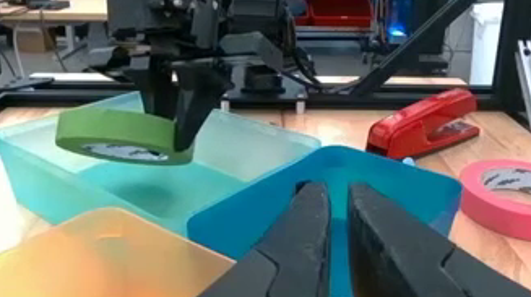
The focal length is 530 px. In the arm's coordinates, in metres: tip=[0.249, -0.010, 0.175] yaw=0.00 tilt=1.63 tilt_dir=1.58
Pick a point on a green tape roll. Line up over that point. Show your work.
Green tape roll: pixel (129, 135)
Where the gripper would land: below the image
Error right in the image ≈ -0.139 m
Error up in the image ≈ 0.295 m
Image right, in the arm's axes = (cos(yaw), sin(yaw)) = (cos(0.00), sin(0.00)) = (1.000, 0.000)
Image up, in the arm's axes = (-sin(yaw), cos(yaw)) = (0.000, 1.000)
Move = error right × image right + error up × image up = -0.139 × (1.000, 0.000) + 0.295 × (0.000, 1.000) = (-0.139, 0.295) m
Target = tip + move = (0.249, -0.010) + (-0.139, 0.295) = (0.110, 0.285) m
Length of the move = √((-0.139)² + 0.295²) = 0.326 m
Already lined up (within 0.02 m)? 0.326 ≥ 0.02, so no
